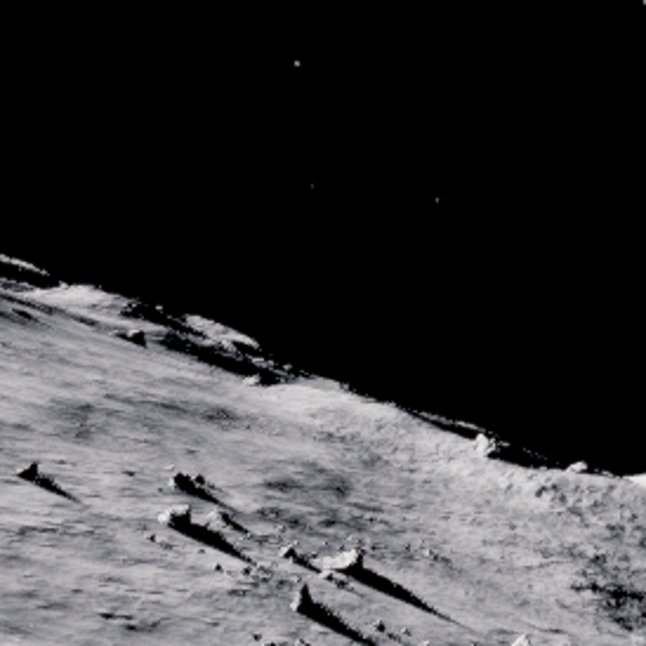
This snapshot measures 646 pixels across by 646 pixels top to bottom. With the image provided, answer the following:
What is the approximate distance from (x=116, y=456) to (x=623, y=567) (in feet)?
127

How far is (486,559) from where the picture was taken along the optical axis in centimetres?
4236

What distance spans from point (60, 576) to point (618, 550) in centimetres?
5543

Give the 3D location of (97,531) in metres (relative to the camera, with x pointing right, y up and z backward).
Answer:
(-6.53, -6.07, -20.51)

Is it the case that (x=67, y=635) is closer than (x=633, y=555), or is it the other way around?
(x=67, y=635)

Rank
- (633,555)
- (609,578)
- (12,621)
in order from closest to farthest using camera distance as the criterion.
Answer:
(12,621)
(609,578)
(633,555)

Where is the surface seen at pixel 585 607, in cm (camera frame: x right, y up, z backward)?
(1357, -1505, -3915)

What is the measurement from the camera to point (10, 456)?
2714 cm

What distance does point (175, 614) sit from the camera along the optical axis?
50.5 ft

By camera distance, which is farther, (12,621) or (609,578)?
(609,578)

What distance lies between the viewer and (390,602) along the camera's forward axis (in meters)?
24.8

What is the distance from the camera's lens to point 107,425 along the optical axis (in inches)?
1717

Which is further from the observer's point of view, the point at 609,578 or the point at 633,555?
the point at 633,555

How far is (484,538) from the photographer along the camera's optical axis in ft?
162

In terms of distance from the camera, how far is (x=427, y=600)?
27.3 m

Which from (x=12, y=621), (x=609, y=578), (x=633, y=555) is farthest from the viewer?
(x=633, y=555)

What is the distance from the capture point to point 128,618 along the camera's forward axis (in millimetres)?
13856

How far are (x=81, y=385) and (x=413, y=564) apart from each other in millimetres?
36004

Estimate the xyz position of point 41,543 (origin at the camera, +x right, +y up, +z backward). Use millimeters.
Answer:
(-6886, -5398, -17098)

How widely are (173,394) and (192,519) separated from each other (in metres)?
51.6

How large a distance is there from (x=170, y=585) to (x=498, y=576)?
2562 cm

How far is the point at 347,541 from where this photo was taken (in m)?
33.5

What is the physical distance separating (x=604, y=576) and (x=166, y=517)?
117ft
